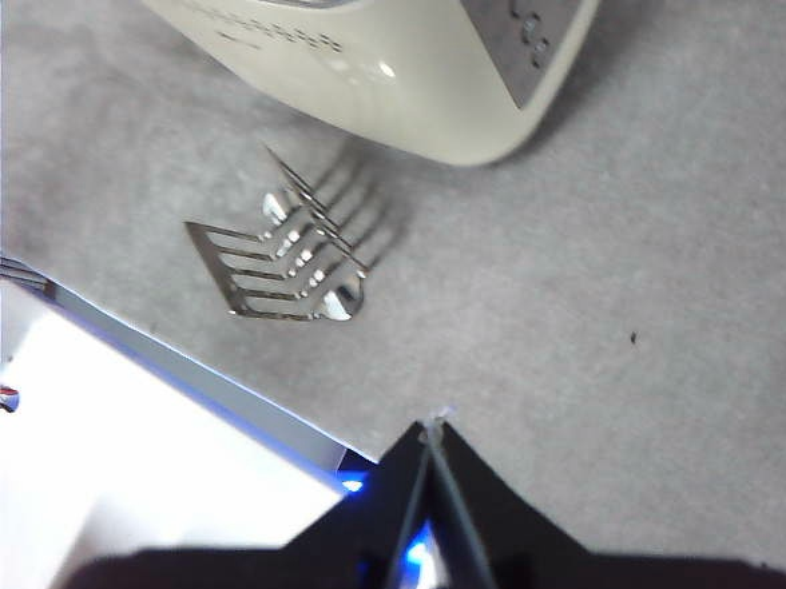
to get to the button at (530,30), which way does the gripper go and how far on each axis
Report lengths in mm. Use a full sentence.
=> In gripper coordinates, the offset from the fingertips to the button at (530,30) is 44 mm to the right, 96 mm up and 202 mm forward.
